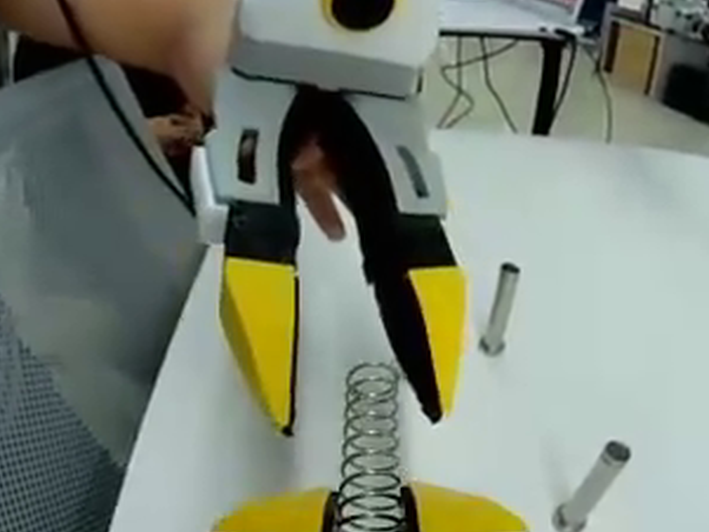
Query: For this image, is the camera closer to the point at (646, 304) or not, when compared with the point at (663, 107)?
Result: yes
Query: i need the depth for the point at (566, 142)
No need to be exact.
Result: 63 centimeters
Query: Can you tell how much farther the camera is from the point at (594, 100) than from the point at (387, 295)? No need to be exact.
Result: 371 centimeters
